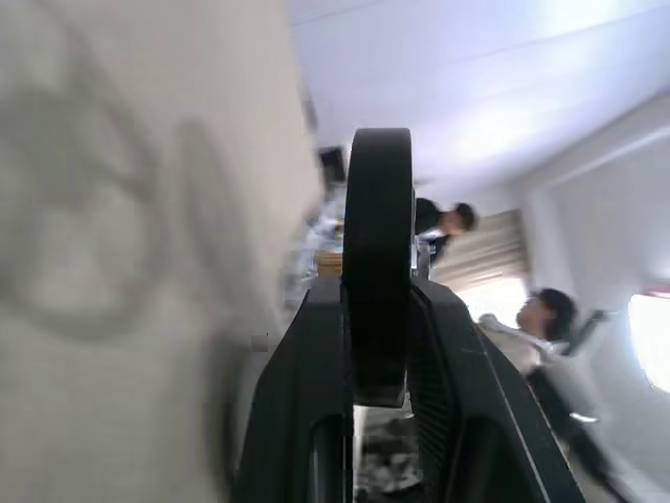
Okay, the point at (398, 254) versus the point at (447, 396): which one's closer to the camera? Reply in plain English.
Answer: In the depth comparison of the point at (398, 254) and the point at (447, 396), the closer one is the point at (447, 396).
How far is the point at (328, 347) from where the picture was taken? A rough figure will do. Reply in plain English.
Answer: In camera coordinates, the point at (328, 347) has a depth of 7 centimeters.
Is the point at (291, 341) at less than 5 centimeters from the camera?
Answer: nope
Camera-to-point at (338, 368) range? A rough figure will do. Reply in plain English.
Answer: The distance from the camera to the point at (338, 368) is 7 centimeters.
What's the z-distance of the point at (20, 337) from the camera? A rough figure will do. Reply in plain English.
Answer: The scene depth at the point at (20, 337) is 7 centimeters.
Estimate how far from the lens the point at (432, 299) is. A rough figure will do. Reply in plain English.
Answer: The point at (432, 299) lies at roughly 8 centimeters from the camera.
